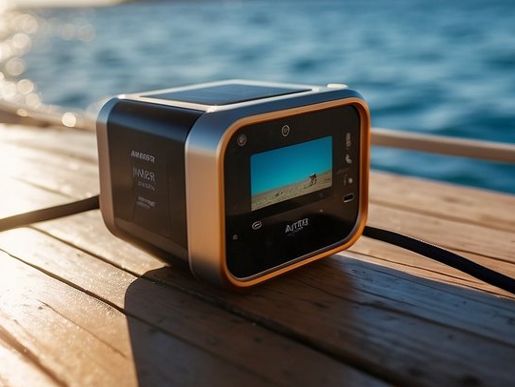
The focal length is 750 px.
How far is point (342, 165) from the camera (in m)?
0.37
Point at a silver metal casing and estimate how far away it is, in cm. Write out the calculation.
Position in the image: (212, 171)
Edges: (101, 208), (369, 131)
Apparent size = sqrt((369 - 101)^2 + (208 - 131)^2) = 279 px
True size: about 12.2 cm
Depth = focal length * true size / apparent size = 750 * 12.2 / 279 = 32.8 cm
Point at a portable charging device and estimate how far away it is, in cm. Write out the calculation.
Position in the image: (236, 175)
Edges: (100, 175), (368, 175)
Apparent size = 368 - 100 = 268 px
True size: about 12.5 cm
Depth = focal length * true size / apparent size = 750 * 12.5 / 268 = 35.0 cm
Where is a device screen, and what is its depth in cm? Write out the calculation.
Position in the image: (290, 172)
Edges: (251, 190), (330, 153)
Apparent size = sqrt((330 - 251)^2 + (190 - 153)^2) = 87 px
True size: about 4.0 cm
Depth = focal length * true size / apparent size = 750 * 4.0 / 87 = 34.5 cm
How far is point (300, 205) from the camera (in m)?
0.36
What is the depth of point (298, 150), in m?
0.35
